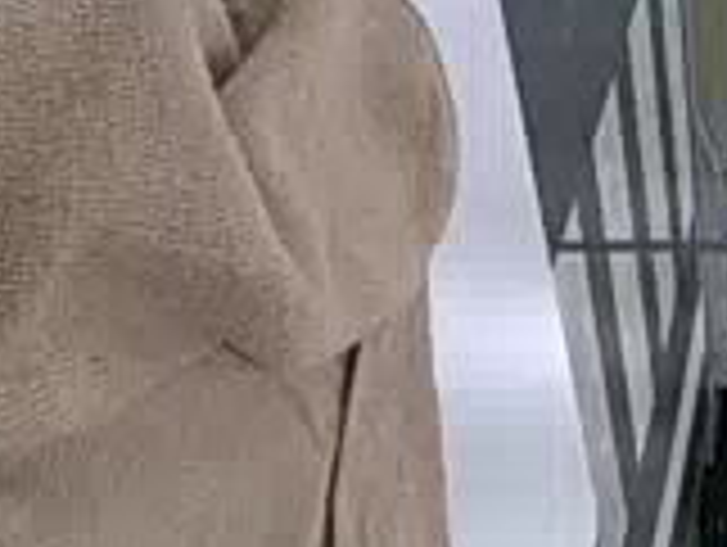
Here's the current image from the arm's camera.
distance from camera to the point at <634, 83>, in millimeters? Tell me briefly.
Looking through the camera, the point at <634, 83> is about 5417 millimeters away.
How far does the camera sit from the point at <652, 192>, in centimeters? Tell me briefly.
The depth of the point at <652, 192> is 594.2 centimeters.
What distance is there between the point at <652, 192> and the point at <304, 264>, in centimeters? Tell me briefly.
As the crow flies, the point at <652, 192> to the point at <304, 264> is 586.4 centimeters.
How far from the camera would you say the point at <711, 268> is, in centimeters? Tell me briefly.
Looking through the camera, the point at <711, 268> is about 810.5 centimeters away.
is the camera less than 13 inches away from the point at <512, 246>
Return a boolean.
false
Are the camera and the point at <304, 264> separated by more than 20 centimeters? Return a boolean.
true
